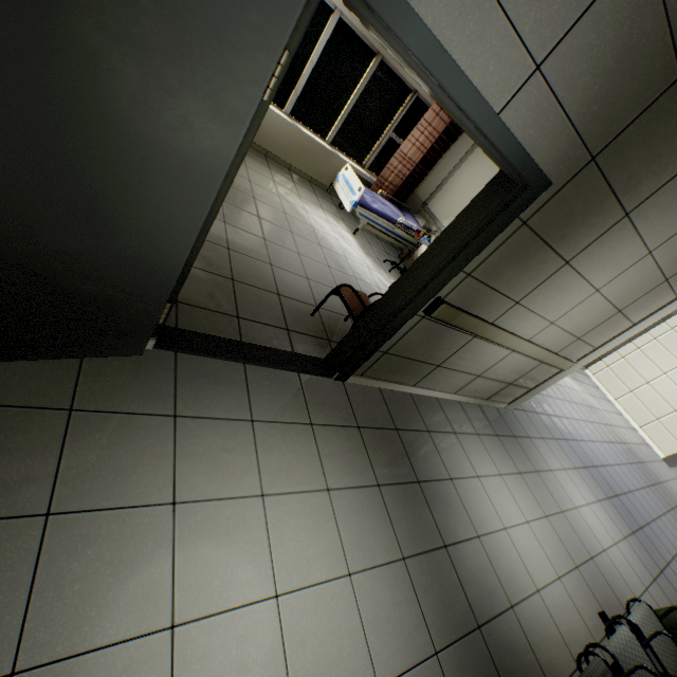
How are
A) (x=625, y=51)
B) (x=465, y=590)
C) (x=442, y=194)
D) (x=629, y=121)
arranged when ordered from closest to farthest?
(x=625, y=51)
(x=629, y=121)
(x=465, y=590)
(x=442, y=194)

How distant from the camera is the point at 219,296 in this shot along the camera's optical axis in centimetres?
296

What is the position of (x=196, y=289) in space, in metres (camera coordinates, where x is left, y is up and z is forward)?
(1.20, 0.41, 2.85)

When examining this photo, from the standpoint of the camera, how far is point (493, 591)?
8.66ft

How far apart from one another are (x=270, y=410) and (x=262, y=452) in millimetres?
335

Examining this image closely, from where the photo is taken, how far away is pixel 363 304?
3.11 meters

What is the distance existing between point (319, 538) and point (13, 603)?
1386 millimetres

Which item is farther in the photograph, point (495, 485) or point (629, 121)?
point (495, 485)

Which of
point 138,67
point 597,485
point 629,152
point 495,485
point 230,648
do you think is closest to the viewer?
point 138,67

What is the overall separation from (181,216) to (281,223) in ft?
11.1

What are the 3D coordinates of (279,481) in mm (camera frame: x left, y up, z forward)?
(374, -914, 2158)

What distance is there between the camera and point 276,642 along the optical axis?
1.61 meters

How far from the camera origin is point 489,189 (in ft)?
7.25

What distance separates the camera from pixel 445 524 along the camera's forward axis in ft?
9.22

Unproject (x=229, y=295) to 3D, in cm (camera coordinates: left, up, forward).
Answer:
(99, 39, 305)

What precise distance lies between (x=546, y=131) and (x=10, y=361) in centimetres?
303

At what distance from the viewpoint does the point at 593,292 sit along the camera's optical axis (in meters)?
3.32

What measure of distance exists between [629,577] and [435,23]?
233 inches

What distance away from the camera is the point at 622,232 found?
271cm

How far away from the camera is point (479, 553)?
2824mm

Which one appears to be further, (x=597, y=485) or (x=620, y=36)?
(x=597, y=485)

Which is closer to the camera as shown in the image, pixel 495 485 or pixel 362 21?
pixel 362 21

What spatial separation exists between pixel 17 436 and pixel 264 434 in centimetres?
125
